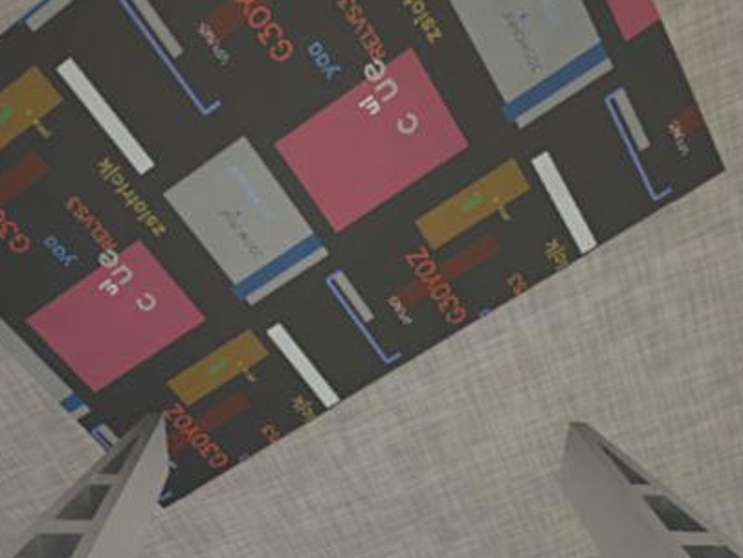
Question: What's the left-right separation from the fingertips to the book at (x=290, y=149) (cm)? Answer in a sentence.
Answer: Measured sideways from the fingers, the position of the book at (x=290, y=149) is 2.0 centimetres to the left.

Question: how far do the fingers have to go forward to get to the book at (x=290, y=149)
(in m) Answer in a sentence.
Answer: Along the tool axis, the book at (x=290, y=149) sits beyond the tool tip by 0.075 metres.

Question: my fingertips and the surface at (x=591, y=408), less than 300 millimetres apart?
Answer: yes

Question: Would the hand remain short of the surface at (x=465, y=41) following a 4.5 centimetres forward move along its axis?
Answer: yes

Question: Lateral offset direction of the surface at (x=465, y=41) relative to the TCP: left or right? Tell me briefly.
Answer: Measured against the claw, the surface at (x=465, y=41) lies right.

